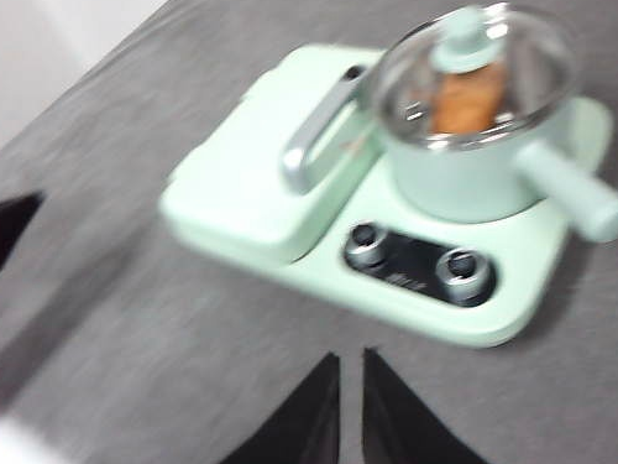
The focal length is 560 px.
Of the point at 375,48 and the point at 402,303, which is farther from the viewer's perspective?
the point at 375,48

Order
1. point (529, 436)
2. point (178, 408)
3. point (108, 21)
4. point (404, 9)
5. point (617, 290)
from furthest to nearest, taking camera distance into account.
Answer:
point (108, 21) > point (404, 9) > point (178, 408) > point (617, 290) > point (529, 436)

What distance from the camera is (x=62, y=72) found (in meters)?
1.48

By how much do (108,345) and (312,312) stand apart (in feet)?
0.68

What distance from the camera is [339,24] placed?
0.81 meters

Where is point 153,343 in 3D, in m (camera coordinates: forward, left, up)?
(0.542, 0.147, -0.106)

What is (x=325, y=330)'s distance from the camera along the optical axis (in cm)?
48.6

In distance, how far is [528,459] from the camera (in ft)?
1.21

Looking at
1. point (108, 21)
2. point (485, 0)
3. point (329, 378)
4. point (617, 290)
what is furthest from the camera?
point (108, 21)

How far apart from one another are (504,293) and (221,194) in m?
0.26

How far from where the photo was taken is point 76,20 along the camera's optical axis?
54.63 inches

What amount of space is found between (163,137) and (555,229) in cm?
53.1

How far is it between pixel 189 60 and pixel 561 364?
0.70 m

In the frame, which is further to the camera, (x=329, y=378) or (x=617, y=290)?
(x=617, y=290)

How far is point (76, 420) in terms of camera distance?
0.52 meters

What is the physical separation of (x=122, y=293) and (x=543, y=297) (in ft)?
1.36

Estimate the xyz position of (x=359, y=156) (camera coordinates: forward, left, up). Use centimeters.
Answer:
(50.1, -4.5, 6.8)

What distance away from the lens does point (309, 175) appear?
0.47 metres

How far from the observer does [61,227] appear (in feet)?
2.31

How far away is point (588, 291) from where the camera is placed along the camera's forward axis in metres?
0.43

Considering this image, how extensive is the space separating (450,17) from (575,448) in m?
0.31

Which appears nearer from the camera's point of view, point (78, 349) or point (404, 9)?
point (78, 349)

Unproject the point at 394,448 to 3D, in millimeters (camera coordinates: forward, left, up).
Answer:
(82, -13, -32)
